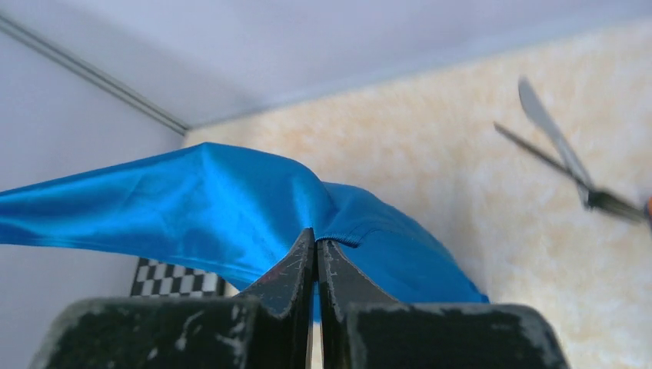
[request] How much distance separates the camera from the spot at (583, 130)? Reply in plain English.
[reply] Around 443 millimetres.
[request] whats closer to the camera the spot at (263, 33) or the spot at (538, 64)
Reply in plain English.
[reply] The spot at (538, 64), by the look of it.
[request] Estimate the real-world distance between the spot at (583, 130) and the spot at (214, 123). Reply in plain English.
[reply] Best guess: 836 millimetres.
